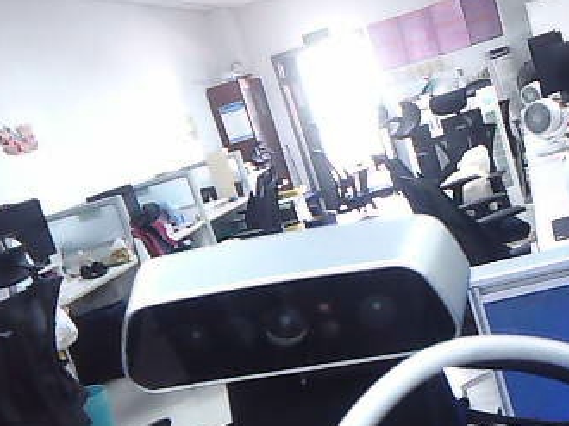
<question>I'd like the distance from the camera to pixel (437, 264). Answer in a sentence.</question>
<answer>The z-distance from the camera to pixel (437, 264) is 15.7 centimeters.</answer>
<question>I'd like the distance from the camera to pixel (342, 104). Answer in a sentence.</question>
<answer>The z-distance from the camera to pixel (342, 104) is 647.9 centimeters.</answer>
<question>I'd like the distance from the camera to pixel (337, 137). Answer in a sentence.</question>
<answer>The z-distance from the camera to pixel (337, 137) is 650.3 centimeters.</answer>
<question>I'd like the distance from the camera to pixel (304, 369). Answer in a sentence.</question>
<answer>The z-distance from the camera to pixel (304, 369) is 16.7 centimeters.</answer>
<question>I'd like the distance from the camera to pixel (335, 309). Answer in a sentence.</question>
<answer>The z-distance from the camera to pixel (335, 309) is 15.8 centimeters.</answer>
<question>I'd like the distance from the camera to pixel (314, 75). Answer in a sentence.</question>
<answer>The z-distance from the camera to pixel (314, 75) is 650.6 centimeters.</answer>
